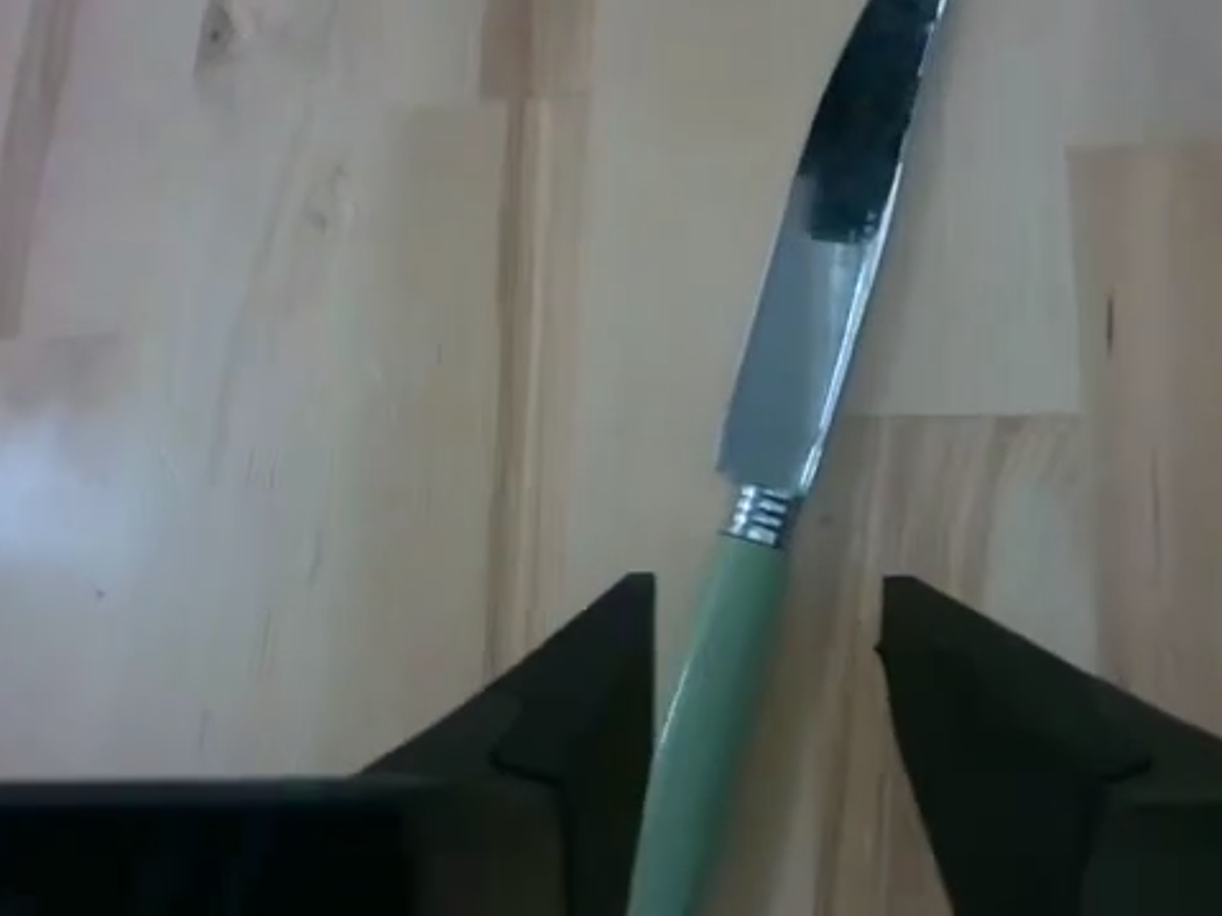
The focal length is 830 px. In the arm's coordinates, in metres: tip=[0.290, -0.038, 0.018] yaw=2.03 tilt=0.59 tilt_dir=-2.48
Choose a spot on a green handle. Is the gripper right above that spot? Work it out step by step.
Green handle: at (697, 751)
Spot straight below the gripper: (779, 616)
Offset right in the picture ≈ -0.013 m
Offset up in the picture ≈ -0.020 m
Picture right, in the arm's axes = (cos(yaw), sin(yaw)) = (cos(2.03), sin(2.03)) = (-0.443, 0.896)
Picture up, in the arm's axes = (-sin(yaw), cos(yaw)) = (-0.896, -0.443)
Move = offset right × picture right + offset up × picture up = -0.013 × (-0.443, 0.896) + (-0.020) × (-0.896, -0.443) = (0.024, -0.003) m
Goal = tip + move = (0.290, -0.038) + (0.024, -0.003) = (0.314, -0.041) m
Distance to move = √(0.024² + (-0.003)²) = 0.024 m
Lined up (within 0.02 m)? 0.024 ≥ 0.02, so no
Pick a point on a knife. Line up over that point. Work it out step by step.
Knife: at (845, 187)
Spot straight below the gripper: (779, 616)
Offset right in the picture ≈ 0.014 m
Offset up in the picture ≈ 0.075 m
Picture right, in the arm's axes = (cos(yaw), sin(yaw)) = (cos(2.03), sin(2.03)) = (-0.443, 0.896)
Picture up, in the arm's axes = (-sin(yaw), cos(yaw)) = (-0.896, -0.443)
Move = offset right × picture right + offset up × picture up = 0.014 × (-0.443, 0.896) + 0.075 × (-0.896, -0.443) = (-0.073, -0.021) m
Goal = tip + move = (0.290, -0.038) + (-0.073, -0.021) = (0.217, -0.059) m
Distance to move = √((-0.073)² + (-0.021)²) = 0.076 m
Lined up already (within 0.02 m)? 0.076 ≥ 0.02, so no
